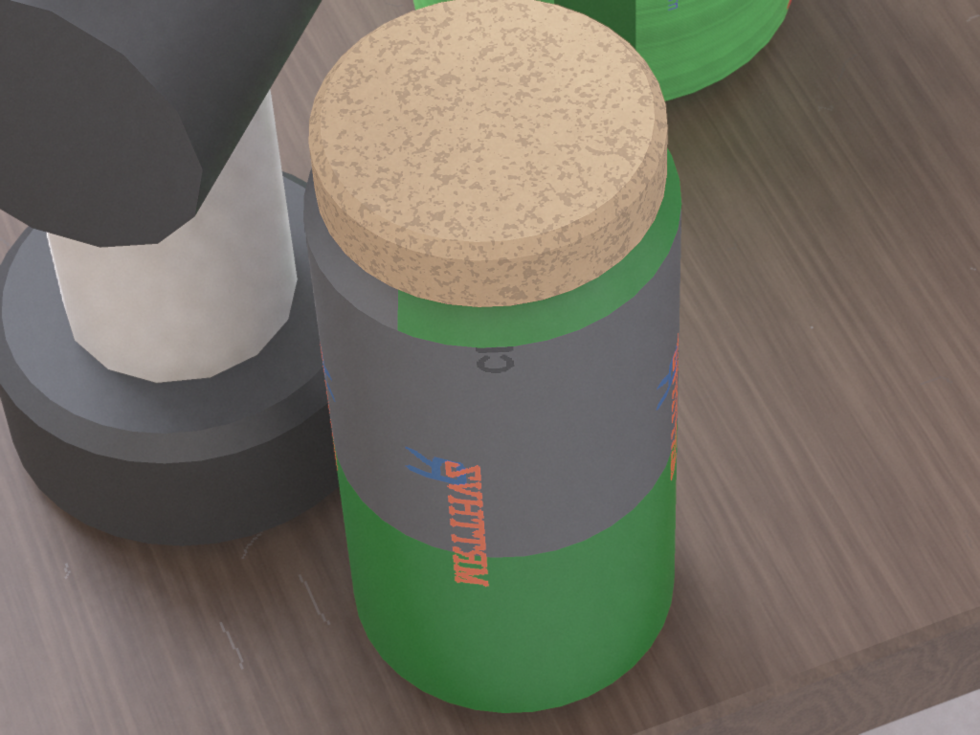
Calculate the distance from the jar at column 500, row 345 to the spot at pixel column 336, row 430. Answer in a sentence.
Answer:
Measured point to point, the jar at column 500, row 345 and the spot at pixel column 336, row 430 are 5.9 centimeters apart.
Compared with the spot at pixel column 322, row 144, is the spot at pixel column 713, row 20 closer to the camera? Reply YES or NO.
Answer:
NO.
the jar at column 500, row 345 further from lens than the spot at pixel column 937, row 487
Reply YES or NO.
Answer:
NO.
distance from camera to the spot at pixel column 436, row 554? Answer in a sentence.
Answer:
The range from the camera to the spot at pixel column 436, row 554 is 50.0 centimeters.
